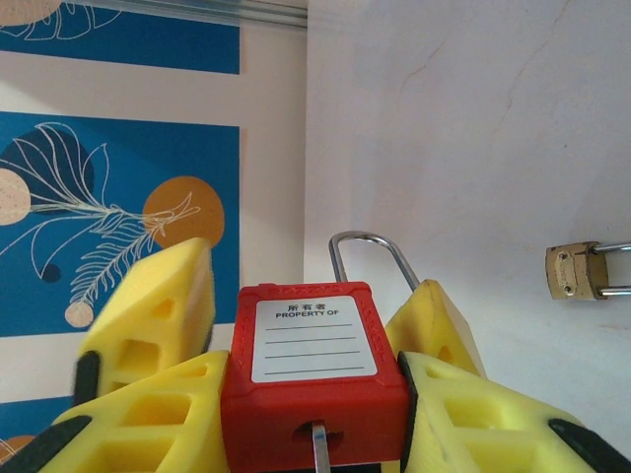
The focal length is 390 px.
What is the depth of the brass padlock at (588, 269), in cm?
19.8
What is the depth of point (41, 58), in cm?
70.5
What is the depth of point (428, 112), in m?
0.355
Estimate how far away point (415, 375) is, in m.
0.078
